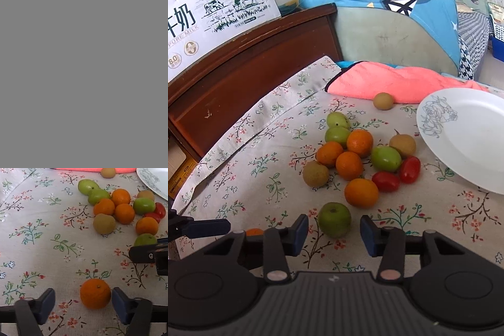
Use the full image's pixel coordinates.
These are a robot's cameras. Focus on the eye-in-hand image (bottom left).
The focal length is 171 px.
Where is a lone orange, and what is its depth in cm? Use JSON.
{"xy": [96, 293], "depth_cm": 15.8}
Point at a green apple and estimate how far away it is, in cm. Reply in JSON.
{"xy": [144, 240], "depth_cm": 19.0}
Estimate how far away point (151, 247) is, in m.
0.159
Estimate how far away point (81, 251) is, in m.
0.214
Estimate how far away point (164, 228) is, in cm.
24.0
